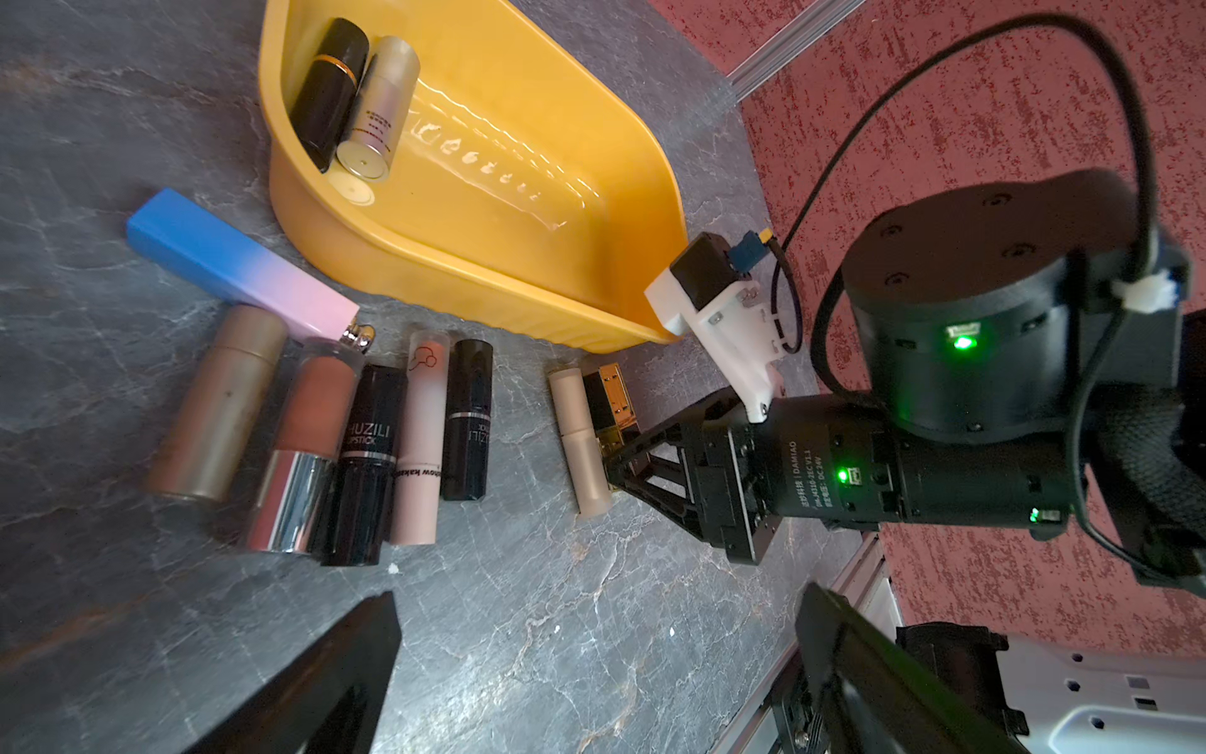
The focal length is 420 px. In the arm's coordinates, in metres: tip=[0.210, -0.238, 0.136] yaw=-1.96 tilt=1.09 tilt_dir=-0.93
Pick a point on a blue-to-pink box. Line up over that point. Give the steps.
Blue-to-pink box: at (234, 264)
Where the gripper would land: (386, 592)
Offset right in the image ≈ -0.080 m
Offset up in the image ≈ 0.106 m
Image right, in the arm's axes = (cos(yaw), sin(yaw)) = (cos(-1.96), sin(-1.96)) = (-0.379, -0.925)
Image up, in the arm's axes = (-sin(yaw), cos(yaw)) = (0.925, -0.379)
Move = offset right · image right + offset up · image up = -0.080 · (-0.379, -0.925) + 0.106 · (0.925, -0.379) = (0.128, 0.034) m
Goal = tip + move = (0.210, -0.238) + (0.128, 0.034) = (0.338, -0.204) m
Distance to move = √(0.128² + 0.034²) = 0.132 m
Lined up before moving (within 0.02 m)? 0.132 ≥ 0.02, so no
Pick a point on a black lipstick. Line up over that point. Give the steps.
Black lipstick: at (330, 92)
Where the gripper would land: (386, 592)
Offset right in the image ≈ -0.070 m
Offset up in the image ≈ 0.199 m
Image right, in the arm's axes = (cos(yaw), sin(yaw)) = (cos(-1.96), sin(-1.96)) = (-0.379, -0.925)
Image up, in the arm's axes = (-sin(yaw), cos(yaw)) = (0.925, -0.379)
Move = offset right · image right + offset up · image up = -0.070 · (-0.379, -0.925) + 0.199 · (0.925, -0.379) = (0.211, -0.011) m
Goal = tip + move = (0.210, -0.238) + (0.211, -0.011) = (0.421, -0.249) m
Distance to move = √(0.211² + (-0.011)²) = 0.211 m
Lined up before moving (within 0.02 m)? 0.211 ≥ 0.02, so no
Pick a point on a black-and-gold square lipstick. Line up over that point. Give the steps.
Black-and-gold square lipstick: at (610, 401)
Where the gripper would land: (386, 592)
Offset right in the image ≈ 0.111 m
Offset up in the image ≈ 0.101 m
Image right, in the arm's axes = (cos(yaw), sin(yaw)) = (cos(-1.96), sin(-1.96)) = (-0.379, -0.925)
Image up, in the arm's axes = (-sin(yaw), cos(yaw)) = (0.925, -0.379)
Move = offset right · image right + offset up · image up = 0.111 · (-0.379, -0.925) + 0.101 · (0.925, -0.379) = (0.051, -0.141) m
Goal = tip + move = (0.210, -0.238) + (0.051, -0.141) = (0.261, -0.379) m
Distance to move = √(0.051² + (-0.141)²) = 0.150 m
Lined up before moving (within 0.02 m)? 0.150 ≥ 0.02, so no
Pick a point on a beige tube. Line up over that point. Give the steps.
Beige tube: at (578, 443)
Where the gripper would land: (386, 592)
Offset right in the image ≈ 0.093 m
Offset up in the image ≈ 0.073 m
Image right, in the arm's axes = (cos(yaw), sin(yaw)) = (cos(-1.96), sin(-1.96)) = (-0.379, -0.925)
Image up, in the arm's axes = (-sin(yaw), cos(yaw)) = (0.925, -0.379)
Move = offset right · image right + offset up · image up = 0.093 · (-0.379, -0.925) + 0.073 · (0.925, -0.379) = (0.032, -0.114) m
Goal = tip + move = (0.210, -0.238) + (0.032, -0.114) = (0.242, -0.352) m
Distance to move = √(0.032² + (-0.114)²) = 0.118 m
Lined up before moving (within 0.02 m)? 0.118 ≥ 0.02, so no
